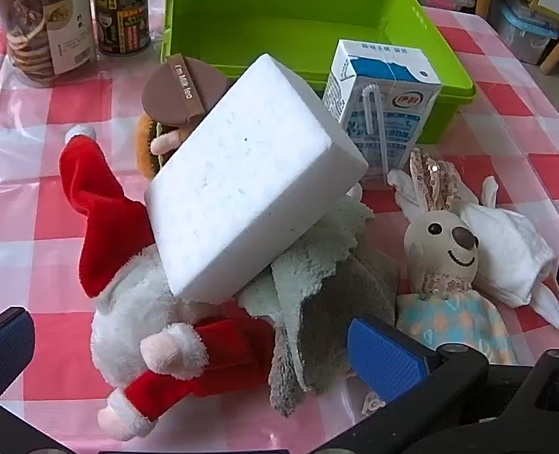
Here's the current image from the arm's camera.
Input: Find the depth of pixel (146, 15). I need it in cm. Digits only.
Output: 40.4
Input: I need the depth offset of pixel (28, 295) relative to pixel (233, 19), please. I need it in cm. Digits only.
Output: -20.5
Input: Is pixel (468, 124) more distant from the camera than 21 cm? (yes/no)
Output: yes
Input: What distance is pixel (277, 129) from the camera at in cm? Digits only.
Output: 19.2
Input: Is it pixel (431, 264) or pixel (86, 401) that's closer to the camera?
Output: pixel (86, 401)
